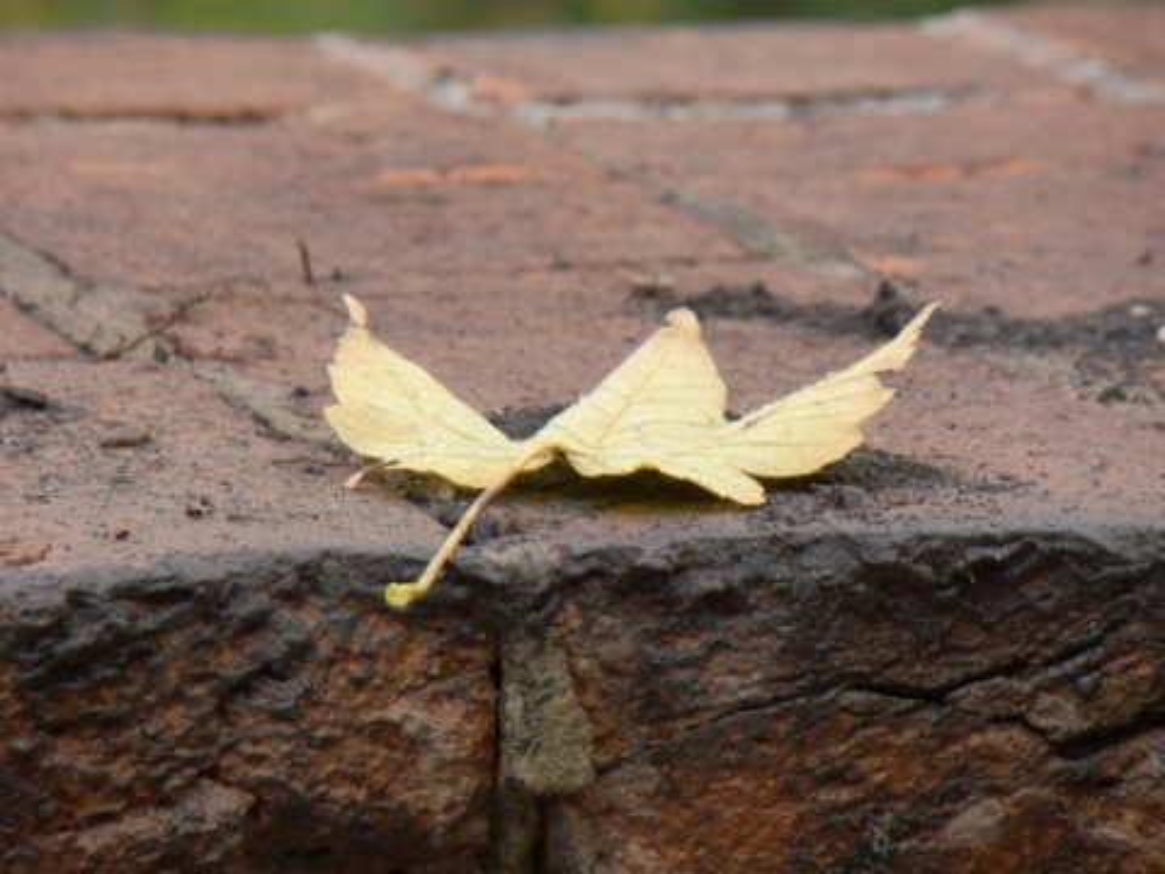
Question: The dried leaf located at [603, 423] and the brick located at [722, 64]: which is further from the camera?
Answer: The brick.

